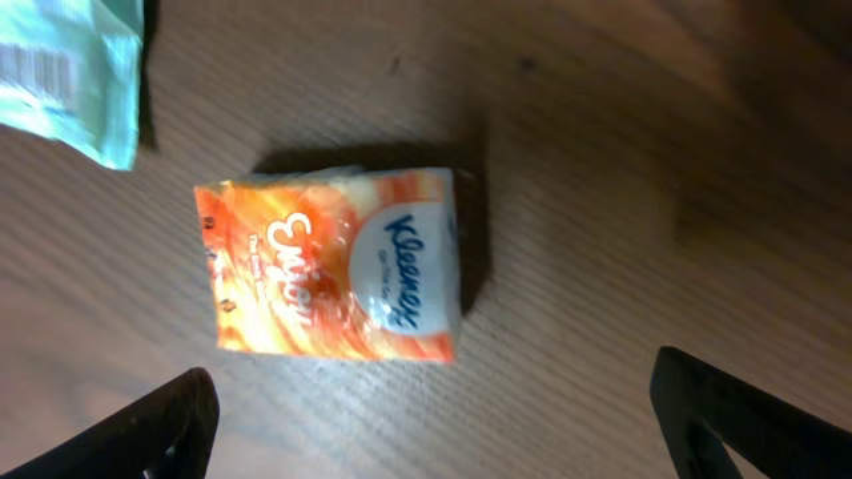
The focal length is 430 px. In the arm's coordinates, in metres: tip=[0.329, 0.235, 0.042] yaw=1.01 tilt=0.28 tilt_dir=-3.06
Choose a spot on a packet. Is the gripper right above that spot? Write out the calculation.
Packet: pixel (333, 258)
Going straight down, the gripper lands at: (434, 356)
Gap right in the picture: about -0.026 m
Gap up in the picture: about 0.025 m
Picture right, in the arm's axes = (cos(yaw), sin(yaw)) = (cos(1.01), sin(1.01)) = (0.532, 0.847)
Picture up, in the arm's axes = (-sin(yaw), cos(yaw)) = (-0.847, 0.532)
Move = gap right * picture right + gap up * picture up = -0.026 * (0.532, 0.847) + 0.025 * (-0.847, 0.532) = (-0.035, -0.009) m
Goal = tip + move = (0.329, 0.235) + (-0.035, -0.009) = (0.294, 0.226) m
Distance to move = sqrt((-0.035)^2 + (-0.009)^2) = 0.036 m
Lined up (within 0.02 m)? 0.036 >= 0.02, so no
